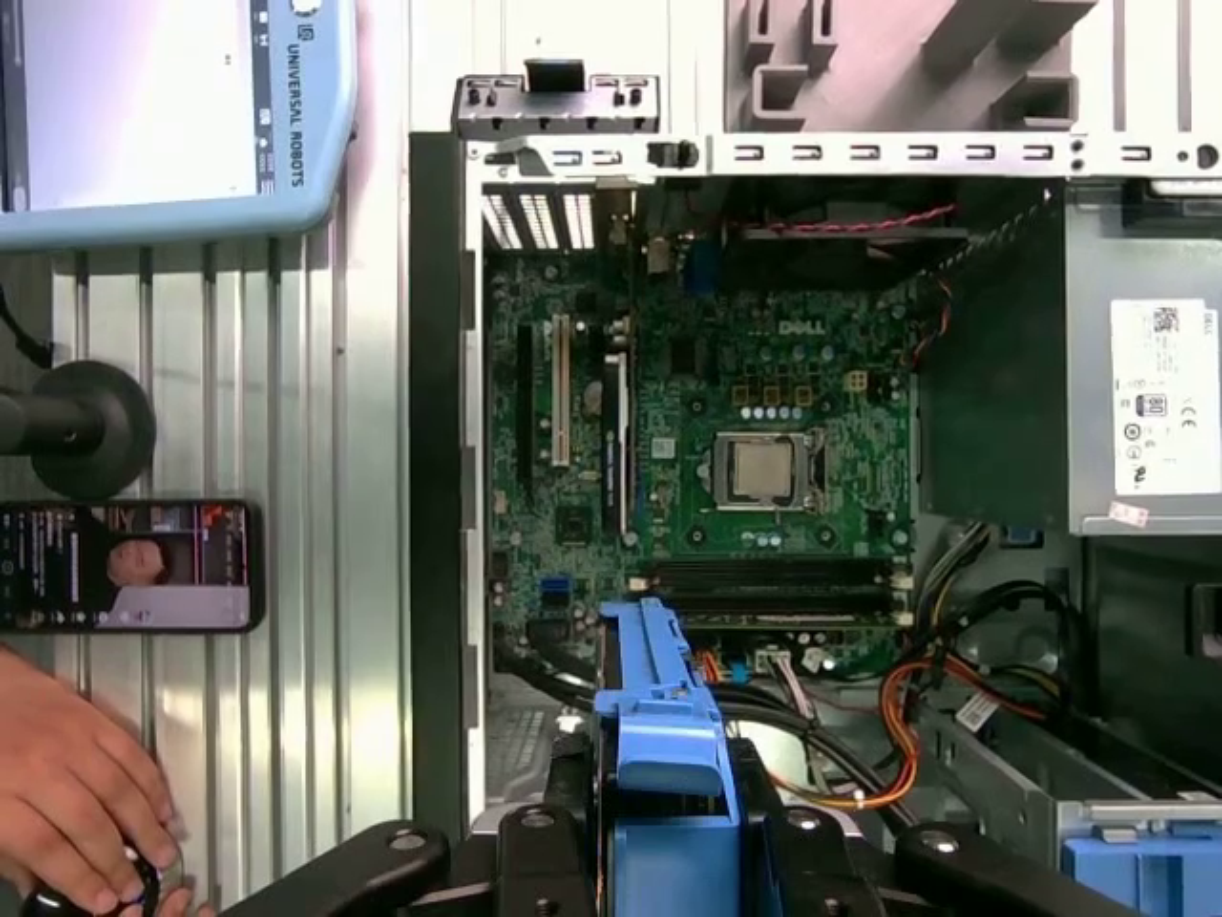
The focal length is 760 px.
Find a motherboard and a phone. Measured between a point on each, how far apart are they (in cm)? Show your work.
Motherboard: pixel (701, 449), depth ≈ 43.7 cm
Phone: pixel (117, 564), depth ≈ 44.2 cm
Difference across the image ≈ 35.1 cm
Depth difference = 44.2 − 43.7 = 0.5 cm
Distance = √(difference across the image² + depth difference²) = √(35.1² + 0.5²) = 35.1 cm
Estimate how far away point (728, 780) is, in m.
0.13
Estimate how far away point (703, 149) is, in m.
0.28
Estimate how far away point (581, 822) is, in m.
0.11
